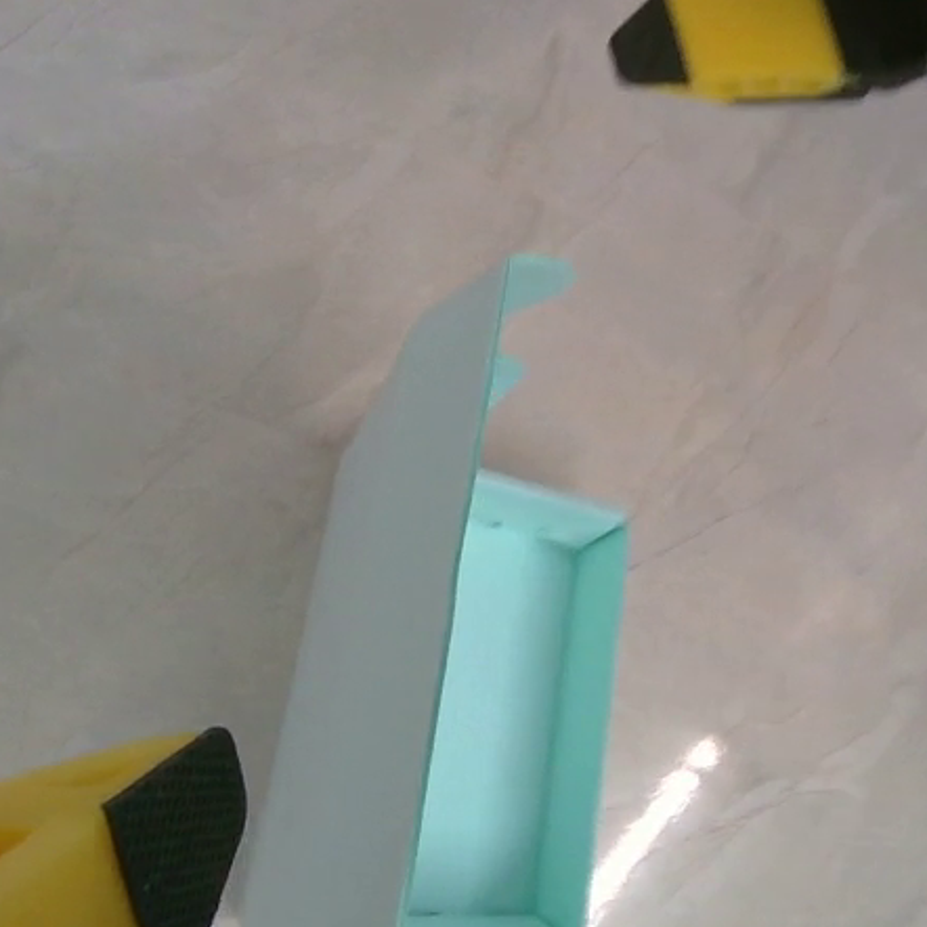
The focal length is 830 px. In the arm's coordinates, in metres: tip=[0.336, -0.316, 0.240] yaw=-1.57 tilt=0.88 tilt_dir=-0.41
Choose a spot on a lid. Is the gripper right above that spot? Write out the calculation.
Lid: at (376, 766)
Spot straight below the gripper: (317, 760)
Offset right in the image: about -0.011 m (as if seen from straight overhead; perspective puts the point's pixel right of the landing spot)
Offset up in the image: about 0.001 m
Image right, in the arm's axes = (cos(yaw), sin(yaw)) = (cos(-1.57), sin(-1.57)) = (0.001, -1.000)
Image up, in the arm's axes = (-sin(yaw), cos(yaw)) = (1.000, 0.001)
Move = offset right * image right + offset up * image up = -0.011 * (0.001, -1.000) + 0.001 * (1.000, 0.001) = (0.001, 0.011) m
New position = tip + move = (0.336, -0.316) + (0.001, 0.011) = (0.337, -0.305) m
Length of the move = sqrt(0.001^2 + 0.011^2) = 0.011 m
Lined up (within 0.02 m)? 0.011 < 0.02, so yes
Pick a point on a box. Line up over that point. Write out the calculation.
Box: at (451, 798)
Spot straight below the gripper: (317, 760)
Offset right in the image: about 0.048 m
Offset up in the image: about -0.013 m
Image right, in the arm's axes = (cos(yaw), sin(yaw)) = (cos(-1.57), sin(-1.57)) = (0.001, -1.000)
Image up, in the arm's axes = (-sin(yaw), cos(yaw)) = (1.000, 0.001)
Move = offset right * image right + offset up * image up = 0.048 * (0.001, -1.000) + (-0.013) * (1.000, 0.001) = (-0.013, -0.048) m
New position = tip + move = (0.336, -0.316) + (-0.013, -0.048) = (0.323, -0.364) m
Length of the move = sqrt((-0.013)^2 + (-0.048)^2) = 0.050 m
Lined up to begin with (within 0.02 m)? 0.050 >= 0.02, so no
